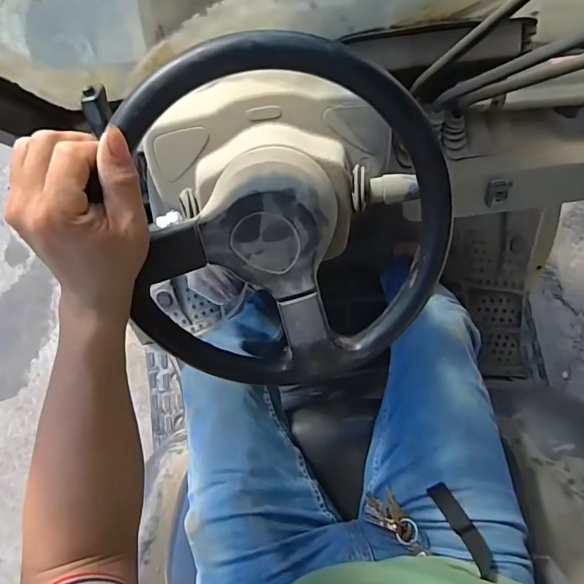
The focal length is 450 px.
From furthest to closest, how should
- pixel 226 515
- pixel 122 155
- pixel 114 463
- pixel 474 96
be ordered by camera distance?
1. pixel 474 96
2. pixel 226 515
3. pixel 114 463
4. pixel 122 155

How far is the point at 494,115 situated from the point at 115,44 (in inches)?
23.55

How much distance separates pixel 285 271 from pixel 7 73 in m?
0.49

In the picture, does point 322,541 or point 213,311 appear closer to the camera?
point 322,541

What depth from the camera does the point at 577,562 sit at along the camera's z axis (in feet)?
2.18

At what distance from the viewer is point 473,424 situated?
1.822ft

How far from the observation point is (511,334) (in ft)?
3.42

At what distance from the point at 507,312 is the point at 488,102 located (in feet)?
1.80

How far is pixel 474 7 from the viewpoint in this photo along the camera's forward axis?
557 mm

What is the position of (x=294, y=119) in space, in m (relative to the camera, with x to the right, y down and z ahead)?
(0.003, -0.201, 0.522)

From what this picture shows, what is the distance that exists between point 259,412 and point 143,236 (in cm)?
36.3

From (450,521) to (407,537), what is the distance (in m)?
0.06

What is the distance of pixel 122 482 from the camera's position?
1.209 ft

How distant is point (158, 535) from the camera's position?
0.73 meters

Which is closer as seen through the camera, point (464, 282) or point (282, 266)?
point (282, 266)

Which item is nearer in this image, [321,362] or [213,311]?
[321,362]

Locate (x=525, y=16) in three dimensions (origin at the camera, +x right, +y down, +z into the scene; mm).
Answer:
(322, -379, 617)

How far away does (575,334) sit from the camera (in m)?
1.57

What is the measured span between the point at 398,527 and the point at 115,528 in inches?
13.29

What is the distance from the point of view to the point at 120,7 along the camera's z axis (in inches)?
26.96

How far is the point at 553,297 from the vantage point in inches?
64.34

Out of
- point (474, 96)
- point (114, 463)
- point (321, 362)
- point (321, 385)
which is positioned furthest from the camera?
point (321, 385)

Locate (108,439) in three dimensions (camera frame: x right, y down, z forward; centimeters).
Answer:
(-14.5, 11.6, 35.3)
